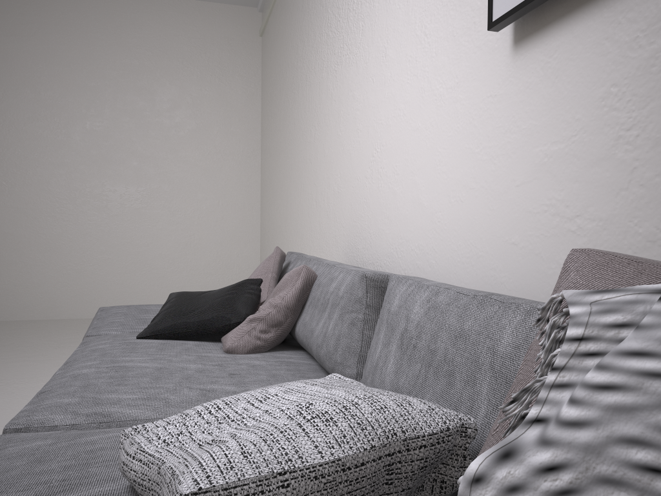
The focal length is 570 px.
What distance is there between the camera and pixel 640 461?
0.36 m

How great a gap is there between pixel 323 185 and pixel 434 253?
1.60 m

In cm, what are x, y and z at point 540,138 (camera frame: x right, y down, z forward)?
(43, -25, 130)

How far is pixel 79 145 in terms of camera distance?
554 cm

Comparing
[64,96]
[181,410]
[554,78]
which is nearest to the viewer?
[554,78]

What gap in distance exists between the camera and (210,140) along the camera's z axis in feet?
19.3

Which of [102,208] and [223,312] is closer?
[223,312]

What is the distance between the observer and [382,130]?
2342mm

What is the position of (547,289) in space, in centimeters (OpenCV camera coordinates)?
(43, 9, 128)

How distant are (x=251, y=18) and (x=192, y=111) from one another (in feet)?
3.83

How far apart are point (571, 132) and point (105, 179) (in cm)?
530

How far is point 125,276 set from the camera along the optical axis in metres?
5.70

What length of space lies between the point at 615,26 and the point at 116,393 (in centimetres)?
138

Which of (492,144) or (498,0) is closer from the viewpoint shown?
(498,0)

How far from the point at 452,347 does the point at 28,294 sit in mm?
5558

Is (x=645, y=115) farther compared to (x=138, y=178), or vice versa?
(x=138, y=178)

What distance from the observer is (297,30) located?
412cm

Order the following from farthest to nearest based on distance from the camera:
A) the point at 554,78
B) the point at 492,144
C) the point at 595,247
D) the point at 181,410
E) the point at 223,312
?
the point at 223,312, the point at 492,144, the point at 181,410, the point at 554,78, the point at 595,247

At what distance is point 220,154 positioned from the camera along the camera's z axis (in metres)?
5.93

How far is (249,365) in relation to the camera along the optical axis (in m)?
1.73

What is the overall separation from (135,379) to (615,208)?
4.10ft

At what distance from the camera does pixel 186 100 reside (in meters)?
5.81

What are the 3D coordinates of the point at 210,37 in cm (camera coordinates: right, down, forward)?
(-146, -217, 587)
